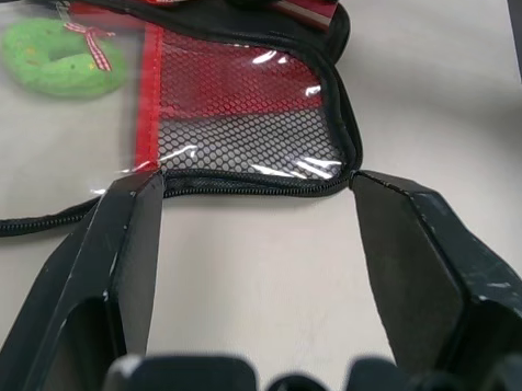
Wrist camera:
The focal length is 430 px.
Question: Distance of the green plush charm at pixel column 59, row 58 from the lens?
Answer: 24.8 cm

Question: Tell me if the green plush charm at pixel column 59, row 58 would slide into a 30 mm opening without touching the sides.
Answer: no

